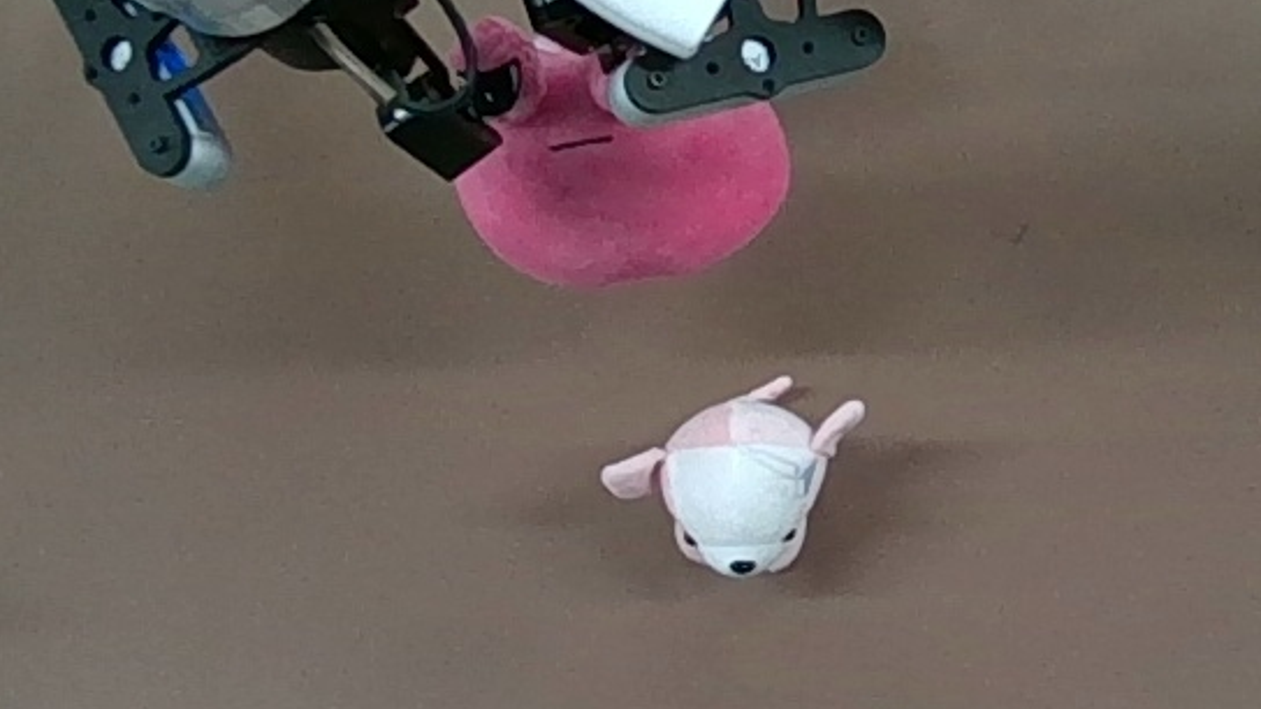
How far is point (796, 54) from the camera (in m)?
0.641
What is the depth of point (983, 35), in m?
1.256
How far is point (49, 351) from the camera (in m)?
1.177
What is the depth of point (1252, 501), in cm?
111.1
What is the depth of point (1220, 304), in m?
1.175
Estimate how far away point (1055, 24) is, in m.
1.263
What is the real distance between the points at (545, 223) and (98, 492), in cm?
49.5
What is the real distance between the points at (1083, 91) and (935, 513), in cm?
38.1
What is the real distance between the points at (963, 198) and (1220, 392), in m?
0.252
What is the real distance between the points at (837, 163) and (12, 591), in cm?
69.4
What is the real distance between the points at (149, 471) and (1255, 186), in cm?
87.7
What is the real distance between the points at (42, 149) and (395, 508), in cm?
44.0
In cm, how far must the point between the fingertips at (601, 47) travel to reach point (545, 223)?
11.7
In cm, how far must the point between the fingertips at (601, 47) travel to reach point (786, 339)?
39.8
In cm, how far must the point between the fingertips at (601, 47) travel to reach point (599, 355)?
39.8
